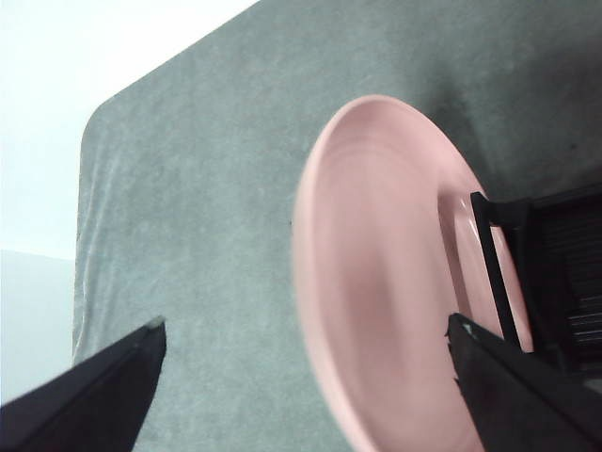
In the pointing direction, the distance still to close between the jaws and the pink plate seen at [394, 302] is 9 centimeters.
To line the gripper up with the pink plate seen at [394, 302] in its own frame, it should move 4 centimeters to the right and 4 centimeters down.
